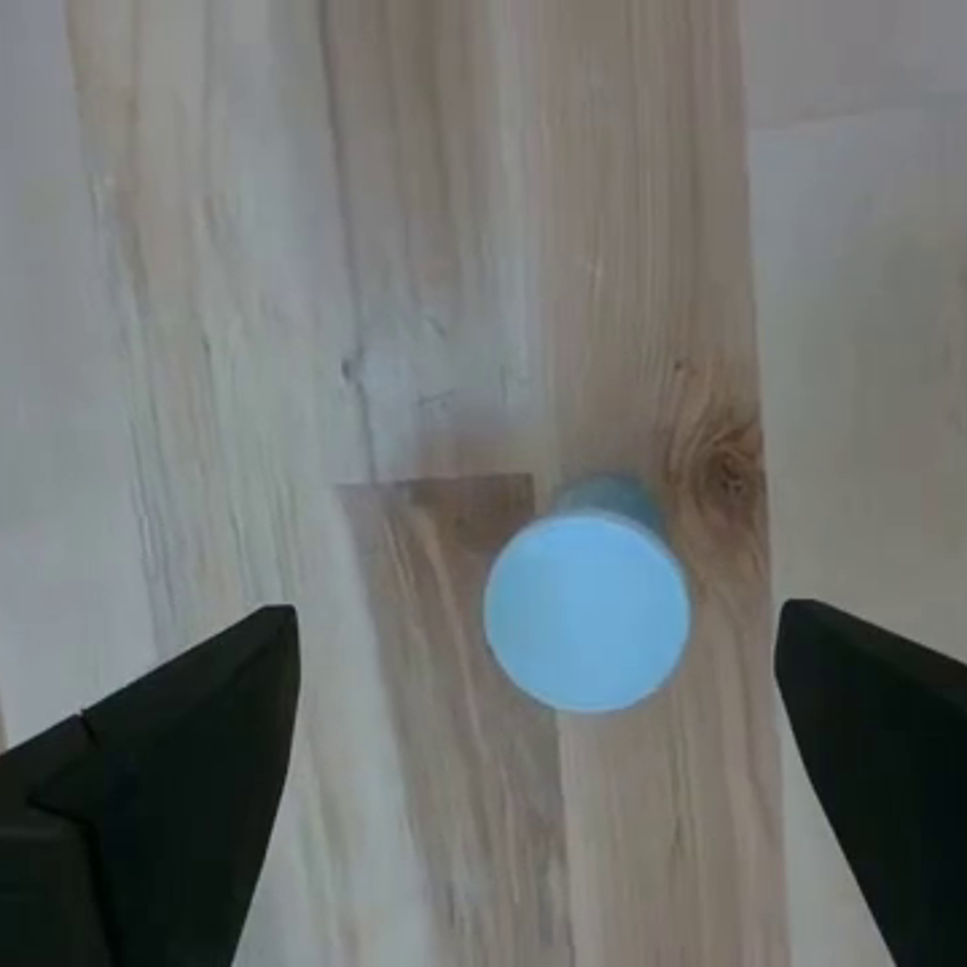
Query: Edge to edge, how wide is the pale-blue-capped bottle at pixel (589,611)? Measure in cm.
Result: About 2.6 cm
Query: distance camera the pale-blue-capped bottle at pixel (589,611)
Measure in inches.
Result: About 4.3 in
